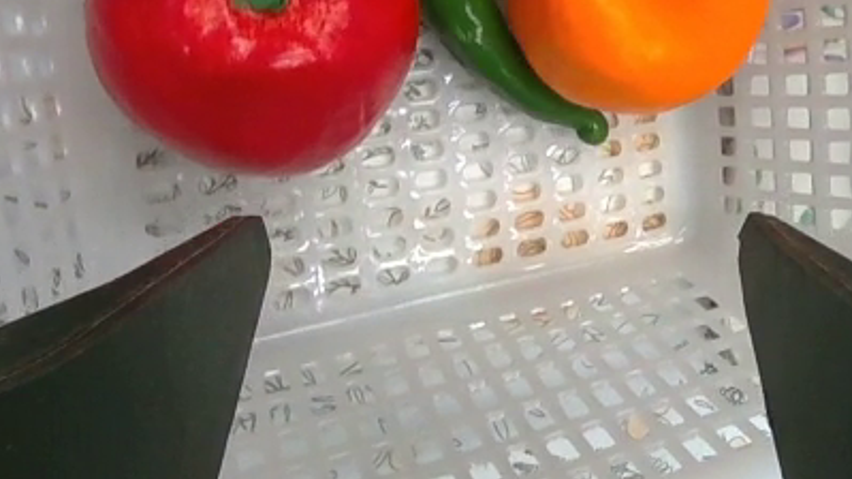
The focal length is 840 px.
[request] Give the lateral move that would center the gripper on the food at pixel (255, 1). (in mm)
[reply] 52 mm to the left
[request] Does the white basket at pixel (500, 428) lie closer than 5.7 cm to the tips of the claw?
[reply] No
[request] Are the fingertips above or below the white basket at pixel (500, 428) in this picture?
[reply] Above
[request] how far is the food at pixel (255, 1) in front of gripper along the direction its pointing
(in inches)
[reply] 2.1 in
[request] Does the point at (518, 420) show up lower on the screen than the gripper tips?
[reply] Yes
